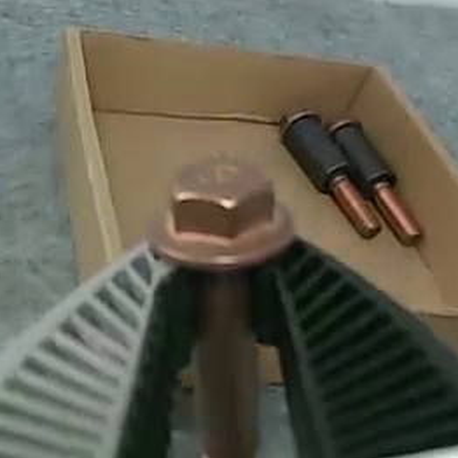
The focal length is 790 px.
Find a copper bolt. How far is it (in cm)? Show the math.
Location: (360, 217)
Edge pixels: (334, 180), (375, 235)
Size in pixels = √((375 − 334)² + (235 − 180)²) = 69 px
Real size ≈ 3.4 cm
Distance from the camera = focal length × real size ÷ size in pixels = 790 × 3.4 ÷ 69 = 38.9 cm
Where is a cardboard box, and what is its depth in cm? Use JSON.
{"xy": [147, 105], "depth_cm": 41.5}
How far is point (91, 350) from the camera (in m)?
0.099
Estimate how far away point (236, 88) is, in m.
0.423
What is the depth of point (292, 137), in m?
0.418
